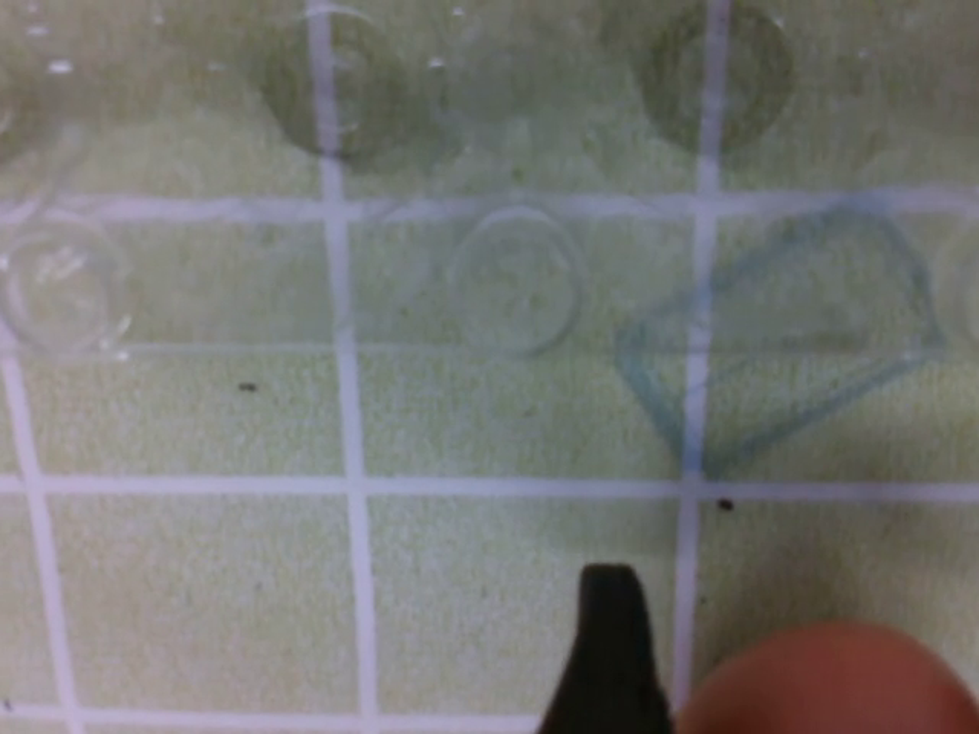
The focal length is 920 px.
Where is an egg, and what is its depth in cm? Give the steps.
Position in the image: (834, 676)
Opposite edges: (707, 678), (956, 678)
Size in pixels = 956 - 707 = 249 px
Real size: about 3.3 cm
Depth = focal length * real size / size in pixels = 920 * 3.3 / 249 = 12.2 cm
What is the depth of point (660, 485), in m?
0.143
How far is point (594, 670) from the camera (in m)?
0.088
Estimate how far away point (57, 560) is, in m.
0.155
